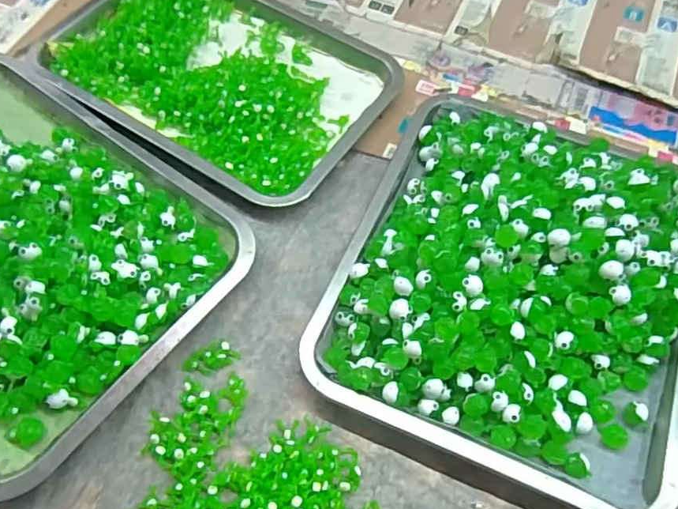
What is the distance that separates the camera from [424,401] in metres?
0.366

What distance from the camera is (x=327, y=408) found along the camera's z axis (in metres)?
0.377

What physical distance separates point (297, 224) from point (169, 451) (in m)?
0.202

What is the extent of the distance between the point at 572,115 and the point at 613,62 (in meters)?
0.087

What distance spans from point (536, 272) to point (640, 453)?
0.140m

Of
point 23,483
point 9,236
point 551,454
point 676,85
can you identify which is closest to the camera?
point 23,483

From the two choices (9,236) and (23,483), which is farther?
(9,236)

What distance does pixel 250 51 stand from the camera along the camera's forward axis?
54.3cm

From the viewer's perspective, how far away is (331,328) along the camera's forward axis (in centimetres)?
39.2

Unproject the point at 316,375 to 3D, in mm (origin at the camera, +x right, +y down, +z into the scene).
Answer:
(-15, 84, 369)

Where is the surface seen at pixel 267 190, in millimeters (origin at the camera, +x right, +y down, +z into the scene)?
(-59, -52, 450)

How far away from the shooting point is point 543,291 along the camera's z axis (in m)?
0.386

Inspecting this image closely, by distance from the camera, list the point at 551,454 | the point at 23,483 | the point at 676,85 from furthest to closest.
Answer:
the point at 676,85 → the point at 551,454 → the point at 23,483

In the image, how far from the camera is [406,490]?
35.0cm

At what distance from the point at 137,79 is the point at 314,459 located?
0.382 metres

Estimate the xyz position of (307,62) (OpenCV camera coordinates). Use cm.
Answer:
(-3.1, -18.6, 55.0)

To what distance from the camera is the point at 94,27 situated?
21.53 inches

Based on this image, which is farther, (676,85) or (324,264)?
(676,85)

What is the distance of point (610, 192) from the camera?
1.395 feet

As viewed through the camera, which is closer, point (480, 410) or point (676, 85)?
point (480, 410)

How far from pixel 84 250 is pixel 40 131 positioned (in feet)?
0.481

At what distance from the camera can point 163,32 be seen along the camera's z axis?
20.97 inches

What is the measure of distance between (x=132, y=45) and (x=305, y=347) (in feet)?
1.108
